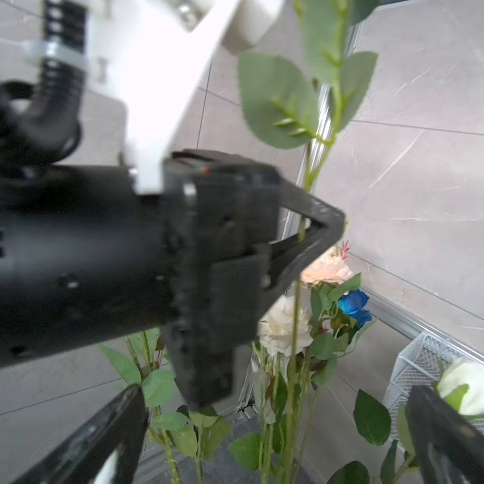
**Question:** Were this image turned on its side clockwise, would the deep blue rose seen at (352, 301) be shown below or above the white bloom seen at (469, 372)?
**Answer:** Above.

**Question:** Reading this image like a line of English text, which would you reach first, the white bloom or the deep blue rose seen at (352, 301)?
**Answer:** The deep blue rose.

